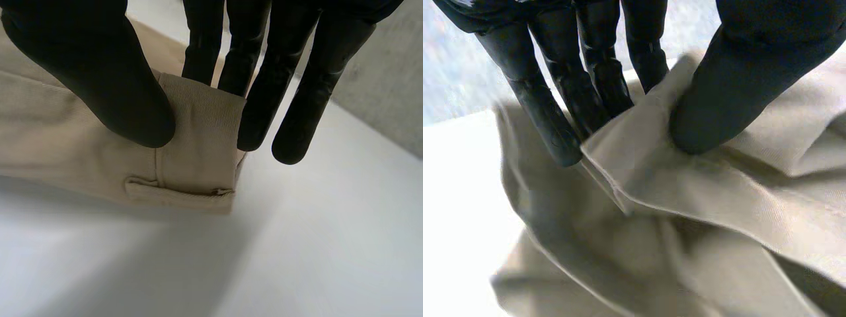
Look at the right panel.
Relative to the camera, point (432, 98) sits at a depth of 575 mm.
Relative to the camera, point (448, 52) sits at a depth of 553 mm.
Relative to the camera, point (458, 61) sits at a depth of 567 mm.
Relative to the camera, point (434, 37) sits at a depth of 535 mm.
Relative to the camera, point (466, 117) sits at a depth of 579 mm.
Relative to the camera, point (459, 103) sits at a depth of 598 mm.
